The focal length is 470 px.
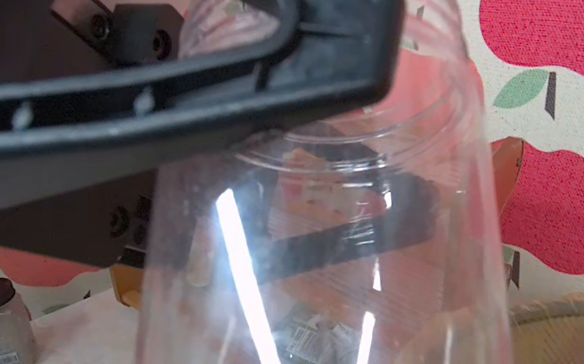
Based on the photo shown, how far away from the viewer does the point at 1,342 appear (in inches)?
22.85

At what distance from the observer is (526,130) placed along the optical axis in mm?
520

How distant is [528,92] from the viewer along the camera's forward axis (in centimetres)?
50.7

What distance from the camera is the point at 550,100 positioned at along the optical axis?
0.49 metres

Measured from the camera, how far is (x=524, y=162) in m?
0.53

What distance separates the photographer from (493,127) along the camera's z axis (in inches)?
21.63
